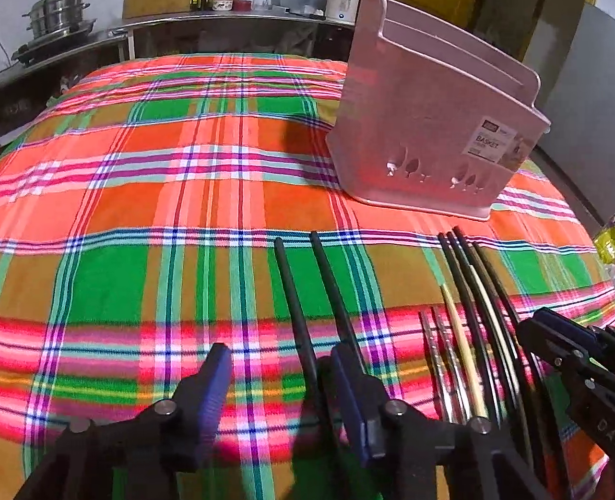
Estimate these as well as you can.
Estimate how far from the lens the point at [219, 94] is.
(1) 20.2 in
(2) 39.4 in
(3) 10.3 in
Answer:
3
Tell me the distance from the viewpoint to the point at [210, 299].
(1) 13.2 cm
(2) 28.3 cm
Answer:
1
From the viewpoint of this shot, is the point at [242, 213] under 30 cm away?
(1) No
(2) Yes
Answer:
2
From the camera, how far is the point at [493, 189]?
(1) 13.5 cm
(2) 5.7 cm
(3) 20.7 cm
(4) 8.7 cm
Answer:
3
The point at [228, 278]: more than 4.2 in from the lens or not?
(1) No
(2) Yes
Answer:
2
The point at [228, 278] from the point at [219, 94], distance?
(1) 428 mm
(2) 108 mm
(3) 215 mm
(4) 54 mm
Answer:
3
